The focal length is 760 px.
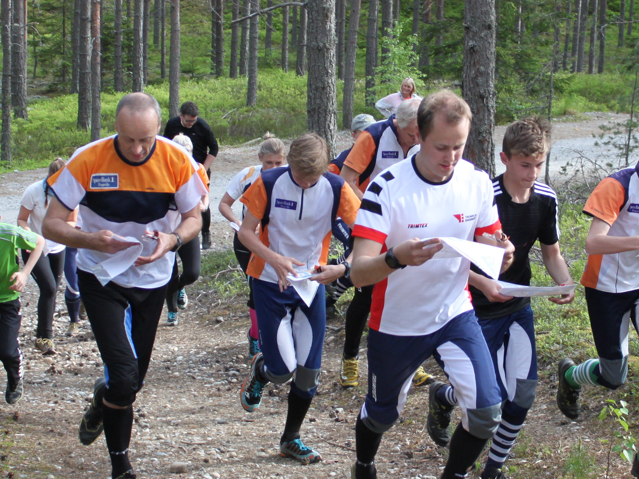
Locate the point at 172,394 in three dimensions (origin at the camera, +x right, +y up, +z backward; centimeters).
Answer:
(-136, -144, -692)

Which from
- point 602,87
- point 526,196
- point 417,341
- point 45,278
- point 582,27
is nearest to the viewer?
point 417,341

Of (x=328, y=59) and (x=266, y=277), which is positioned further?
(x=328, y=59)

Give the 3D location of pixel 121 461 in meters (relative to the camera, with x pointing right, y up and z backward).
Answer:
(-1.16, -1.31, -4.35)

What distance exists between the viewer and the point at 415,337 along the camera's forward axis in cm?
366

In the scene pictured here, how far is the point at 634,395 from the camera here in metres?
5.69

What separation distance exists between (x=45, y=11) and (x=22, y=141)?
71.9 ft

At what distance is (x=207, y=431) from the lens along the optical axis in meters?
5.93

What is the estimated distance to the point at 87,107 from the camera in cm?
2679

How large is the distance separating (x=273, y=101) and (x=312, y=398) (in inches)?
953

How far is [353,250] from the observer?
346 cm

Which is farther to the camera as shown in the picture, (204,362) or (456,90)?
(456,90)

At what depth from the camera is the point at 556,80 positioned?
23.5m

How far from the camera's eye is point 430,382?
6436mm

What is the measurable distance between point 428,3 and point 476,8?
104 feet

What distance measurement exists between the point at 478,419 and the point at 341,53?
48507mm

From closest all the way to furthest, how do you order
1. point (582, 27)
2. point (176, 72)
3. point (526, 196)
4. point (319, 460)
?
point (526, 196) < point (319, 460) < point (176, 72) < point (582, 27)

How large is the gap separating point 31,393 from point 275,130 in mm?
19807

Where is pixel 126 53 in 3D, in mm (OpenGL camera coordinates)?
(-10755, 10333, -41493)

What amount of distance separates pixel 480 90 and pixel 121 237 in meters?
5.73

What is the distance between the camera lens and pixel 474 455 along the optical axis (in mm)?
3723

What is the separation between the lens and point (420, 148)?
12.2 ft

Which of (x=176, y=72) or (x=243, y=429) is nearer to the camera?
(x=243, y=429)
